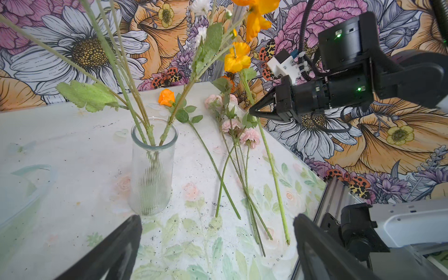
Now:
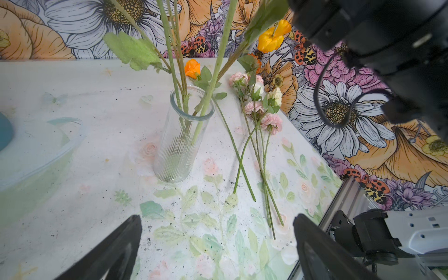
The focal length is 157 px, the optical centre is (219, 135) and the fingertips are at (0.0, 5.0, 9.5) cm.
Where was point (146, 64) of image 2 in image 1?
[102, 105]
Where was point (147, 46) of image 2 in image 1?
[101, 89]
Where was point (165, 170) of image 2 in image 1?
[142, 203]
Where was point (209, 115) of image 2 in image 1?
[170, 143]
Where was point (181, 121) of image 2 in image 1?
[148, 152]
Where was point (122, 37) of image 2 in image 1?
[75, 84]
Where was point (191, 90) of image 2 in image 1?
[154, 121]
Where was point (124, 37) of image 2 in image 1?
[76, 85]
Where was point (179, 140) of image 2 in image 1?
[150, 171]
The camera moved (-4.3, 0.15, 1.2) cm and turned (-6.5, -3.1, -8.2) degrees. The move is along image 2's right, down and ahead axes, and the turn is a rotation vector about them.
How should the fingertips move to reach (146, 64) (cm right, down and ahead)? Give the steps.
Match in image 1: (102, 105)
Lens distortion: small
Corrected for the turn = (102, 105) rotated by (6.5, 3.1, 8.2) degrees = (118, 72)
Parallax in x = 118 - 146 = -28 px
Pixels from centre = 118 - 219 = -101 px
Depth = (focal length * move right - pixels from centre * move ahead) / parallax = (157 * (-4.3) - (-101) * 1.2) / (-28) = (-675.1 - (-121.2)) / (-28) = -553.9 / (-28) = 19.8 cm
Right of the camera ≈ -9.1 cm
Down from the camera ≈ -8.3 cm
From the fingertips = (right, down, depth) - fingertips = (-9.1, -8.3, 19.8) - (0.0, 5.0, 9.5) = (-9.1, -13.3, 10.3) cm
Between the fingers? no
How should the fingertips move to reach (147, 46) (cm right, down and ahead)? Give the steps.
Match in image 1: (101, 89)
Lens distortion: small
Corrected for the turn = (101, 89) rotated by (6.5, 3.1, 8.2) degrees = (118, 55)
Parallax in x = 118 - 147 = -29 px
Pixels from centre = 118 - 219 = -101 px
Depth = (focal length * move right - pixels from centre * move ahead) / parallax = (157 * (-4.3) - (-101) * 1.2) / (-29) = (-675.1 - (-121.2)) / (-29) = -553.9 / (-29) = 19.1 cm
Right of the camera ≈ -8.7 cm
Down from the camera ≈ -10.1 cm
From the fingertips = (right, down, depth) - fingertips = (-8.7, -10.1, 19.1) - (0.0, 5.0, 9.5) = (-8.7, -15.1, 9.6) cm
Between the fingers? no
